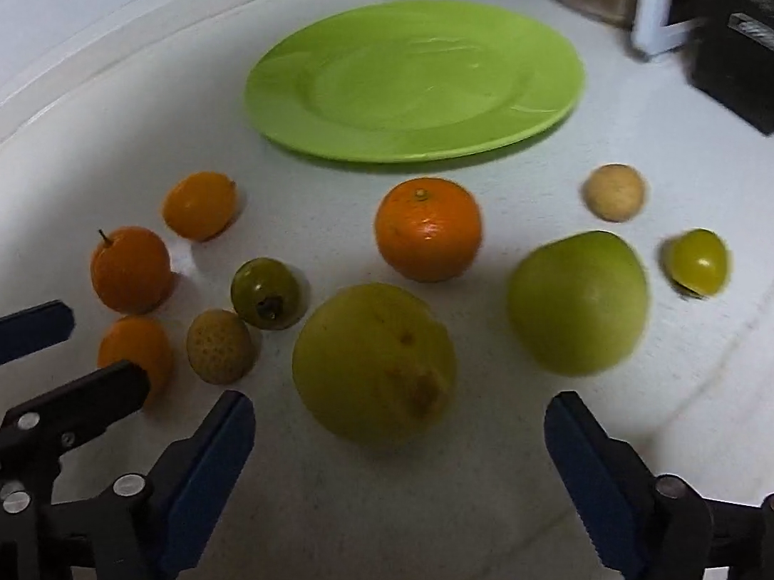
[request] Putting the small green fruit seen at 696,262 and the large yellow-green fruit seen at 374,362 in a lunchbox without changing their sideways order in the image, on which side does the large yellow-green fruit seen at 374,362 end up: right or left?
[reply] left
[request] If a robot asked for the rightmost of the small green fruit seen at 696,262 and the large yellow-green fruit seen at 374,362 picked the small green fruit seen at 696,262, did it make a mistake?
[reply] no
